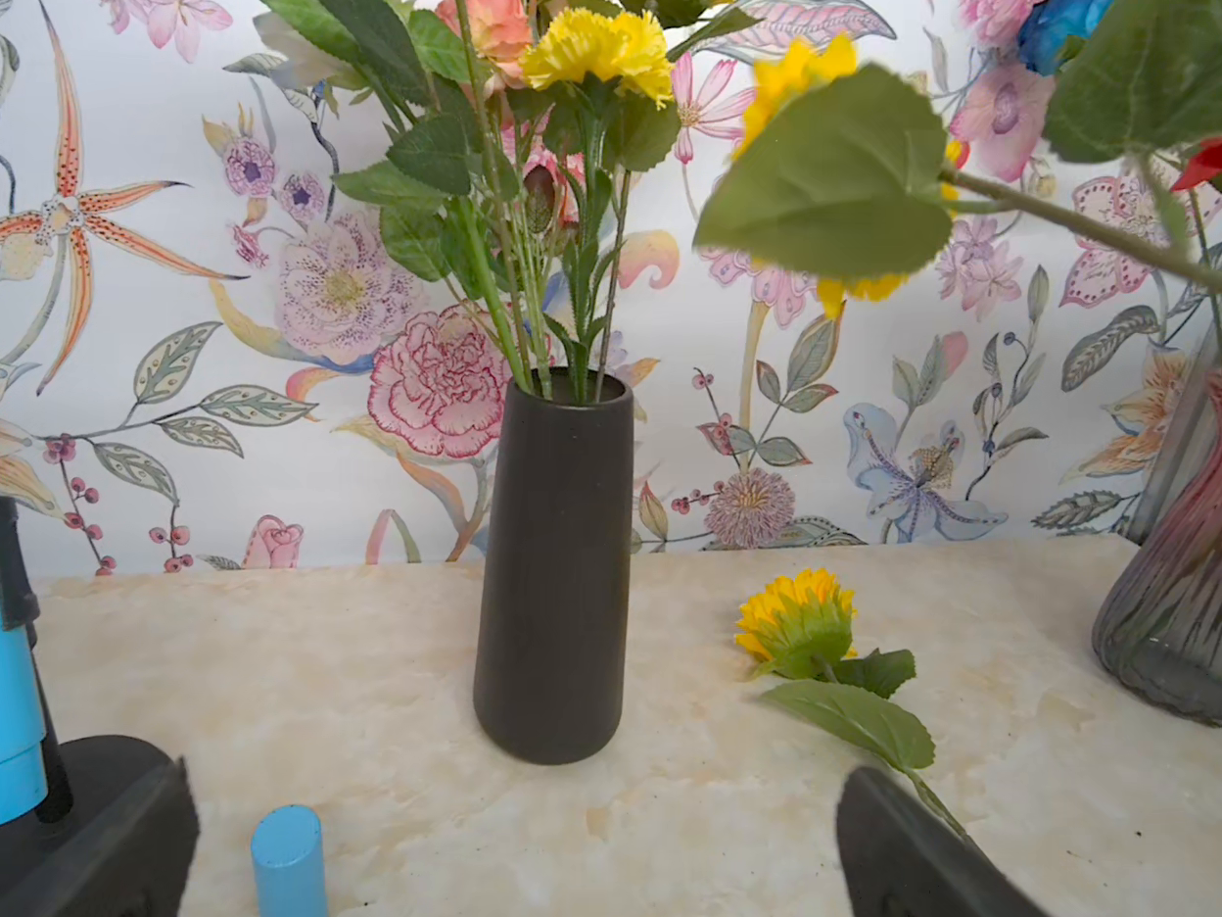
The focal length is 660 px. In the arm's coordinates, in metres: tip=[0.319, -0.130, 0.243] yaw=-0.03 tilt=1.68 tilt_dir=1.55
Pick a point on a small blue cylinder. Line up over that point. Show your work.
Small blue cylinder: pixel (290, 881)
Spot straight below the gripper: below the image
Error right in the image ≈ -0.088 m
Error up in the image ≈ 0.128 m
Image right, in the arm's axes = (cos(yaw), sin(yaw)) = (cos(-0.03), sin(-0.03)) = (1.000, -0.030)
Image up, in the arm's axes = (-sin(yaw), cos(yaw)) = (0.030, 1.000)
Move = error right * image right + error up * image up = -0.088 * (1.000, -0.030) + 0.128 * (0.030, 1.000) = (-0.084, 0.131) m
Goal = tip + move = (0.319, -0.130) + (-0.084, 0.131) = (0.235, 0.001) m
Length of the move = sqrt((-0.084)^2 + 0.131^2) = 0.156 m
Lined up already (within 0.02 m)? 0.156 >= 0.02, so no
